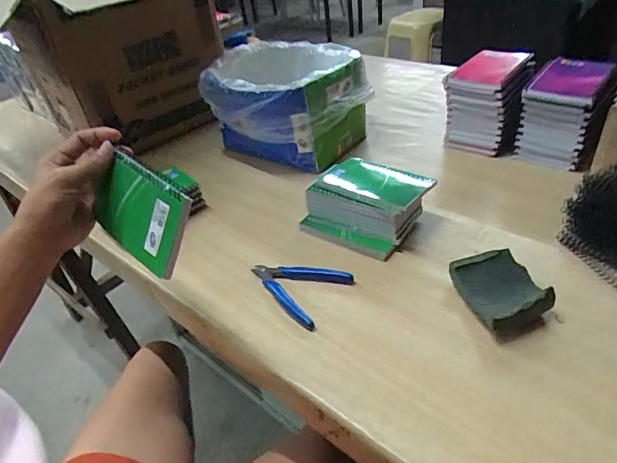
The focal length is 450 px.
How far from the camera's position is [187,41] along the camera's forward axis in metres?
0.838

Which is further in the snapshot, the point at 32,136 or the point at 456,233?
the point at 32,136

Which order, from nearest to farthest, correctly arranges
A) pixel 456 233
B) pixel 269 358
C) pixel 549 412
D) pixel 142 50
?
pixel 549 412 < pixel 269 358 < pixel 456 233 < pixel 142 50

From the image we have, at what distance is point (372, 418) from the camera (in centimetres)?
38.3

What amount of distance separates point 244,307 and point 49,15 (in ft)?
1.905

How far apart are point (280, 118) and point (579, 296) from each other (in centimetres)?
44.9

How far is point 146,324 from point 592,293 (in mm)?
1493

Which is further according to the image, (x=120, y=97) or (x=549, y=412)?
(x=120, y=97)

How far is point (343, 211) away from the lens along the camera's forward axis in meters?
0.581

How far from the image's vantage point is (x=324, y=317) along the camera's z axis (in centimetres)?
48.0

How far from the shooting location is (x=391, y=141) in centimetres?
82.4

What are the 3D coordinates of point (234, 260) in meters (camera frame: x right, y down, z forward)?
(-0.096, 0.037, 0.581)

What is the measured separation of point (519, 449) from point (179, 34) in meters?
0.826

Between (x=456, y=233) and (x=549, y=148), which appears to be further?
(x=549, y=148)

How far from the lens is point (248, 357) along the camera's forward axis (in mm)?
467

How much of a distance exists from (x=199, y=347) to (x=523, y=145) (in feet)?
4.143

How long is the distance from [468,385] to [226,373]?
1208 mm

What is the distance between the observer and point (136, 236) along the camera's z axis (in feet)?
1.369

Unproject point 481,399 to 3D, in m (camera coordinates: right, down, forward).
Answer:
(0.150, 0.145, 0.387)

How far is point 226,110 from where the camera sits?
0.716 metres

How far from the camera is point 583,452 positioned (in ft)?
1.114

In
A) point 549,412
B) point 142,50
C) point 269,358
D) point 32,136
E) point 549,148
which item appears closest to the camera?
point 549,412

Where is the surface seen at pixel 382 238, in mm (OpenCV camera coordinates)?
(91, 9, 553)
